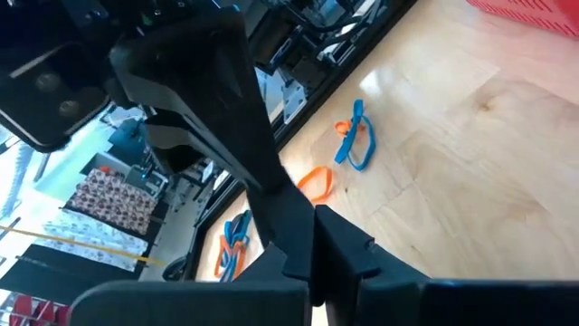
I'm trying to figure out if point (129, 306) or point (409, 237) is closer to the camera. Which?
Answer: Point (129, 306) is in front.
I'm trying to figure out if point (184, 218) or point (314, 194) is closer to the camera. Which?
Answer: Point (314, 194) is in front.
I'm trying to figure out if point (89, 231) or point (186, 97) is closer to the camera. Which?
Answer: Point (186, 97) is in front.
Depth estimate for point (543, 167), please.
Answer: Depth: 151 mm.
How much is the distance from point (129, 306) to point (409, 237)?
Answer: Close to 190 mm.
